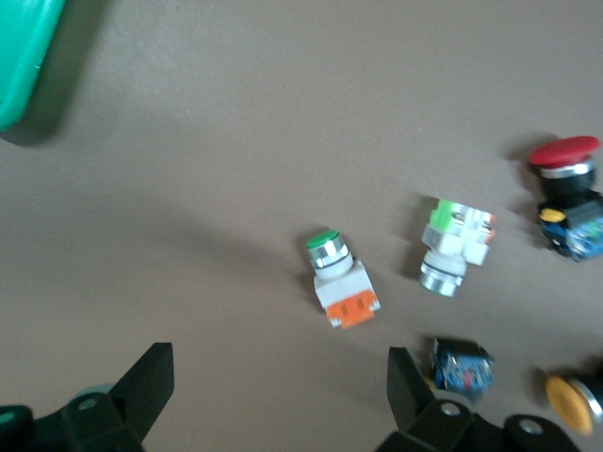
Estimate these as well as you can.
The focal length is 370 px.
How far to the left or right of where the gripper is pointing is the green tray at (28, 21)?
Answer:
15.2 cm to the left or so.
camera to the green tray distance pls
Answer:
Somewhere near 21.4 cm.
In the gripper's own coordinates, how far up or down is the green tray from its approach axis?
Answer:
It's 18.0 cm up.
